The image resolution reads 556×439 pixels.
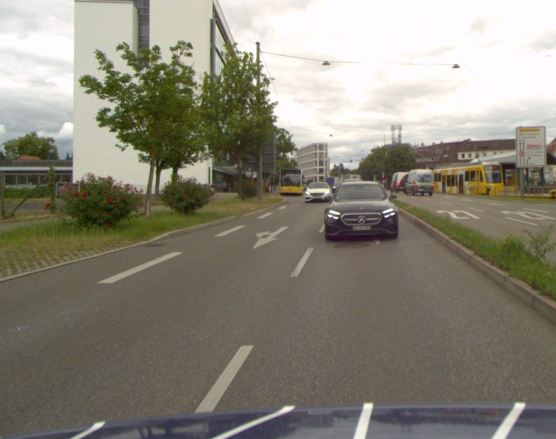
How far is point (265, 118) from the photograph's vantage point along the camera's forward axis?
27.0 meters

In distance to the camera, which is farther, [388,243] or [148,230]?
[148,230]

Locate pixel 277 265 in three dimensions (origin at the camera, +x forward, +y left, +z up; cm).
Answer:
(930, -7, -90)

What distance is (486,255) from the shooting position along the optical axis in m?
7.25

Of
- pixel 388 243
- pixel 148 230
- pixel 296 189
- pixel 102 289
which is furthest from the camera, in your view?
pixel 296 189

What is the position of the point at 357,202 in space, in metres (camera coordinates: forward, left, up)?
(13.44, -2.50, 0.53)

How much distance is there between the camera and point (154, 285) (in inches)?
324

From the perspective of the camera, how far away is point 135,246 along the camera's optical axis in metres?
13.0

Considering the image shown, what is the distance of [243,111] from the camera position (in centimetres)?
2758

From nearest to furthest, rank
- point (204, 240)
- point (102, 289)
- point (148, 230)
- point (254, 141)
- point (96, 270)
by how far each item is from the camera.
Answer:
1. point (102, 289)
2. point (96, 270)
3. point (204, 240)
4. point (148, 230)
5. point (254, 141)

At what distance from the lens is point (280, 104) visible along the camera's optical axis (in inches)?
1175

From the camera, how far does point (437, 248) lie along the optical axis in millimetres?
9651

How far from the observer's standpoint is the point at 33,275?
9559 millimetres

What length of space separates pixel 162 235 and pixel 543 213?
1550cm

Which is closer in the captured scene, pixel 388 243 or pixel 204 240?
pixel 388 243

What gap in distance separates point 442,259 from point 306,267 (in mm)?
2694

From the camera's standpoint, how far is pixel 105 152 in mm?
51355

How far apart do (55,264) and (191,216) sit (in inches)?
365

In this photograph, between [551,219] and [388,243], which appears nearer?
[388,243]

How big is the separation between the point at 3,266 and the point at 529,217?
16.5 metres

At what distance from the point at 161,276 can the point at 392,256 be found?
4.46 m

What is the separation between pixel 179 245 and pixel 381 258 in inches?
245

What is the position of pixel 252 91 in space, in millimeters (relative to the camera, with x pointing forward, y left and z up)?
(27936, 1343, 7888)
